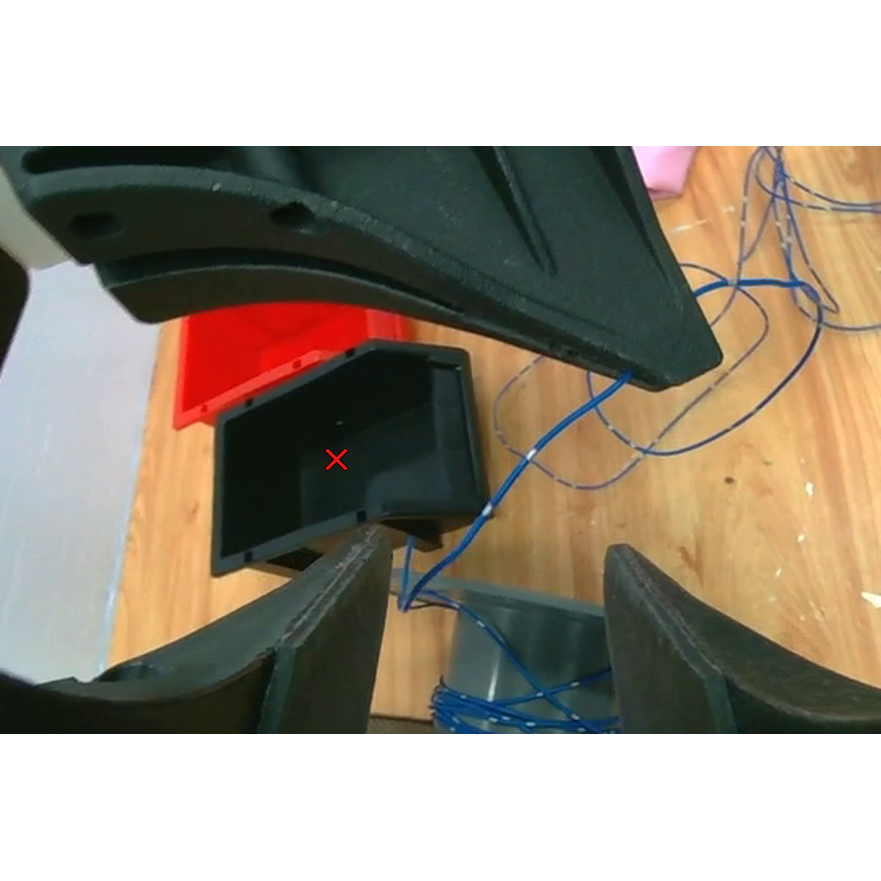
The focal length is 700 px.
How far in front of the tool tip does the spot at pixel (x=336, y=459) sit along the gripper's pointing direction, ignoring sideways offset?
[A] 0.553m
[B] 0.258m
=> [B]
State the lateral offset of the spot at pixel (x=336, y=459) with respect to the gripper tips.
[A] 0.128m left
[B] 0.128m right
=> [A]
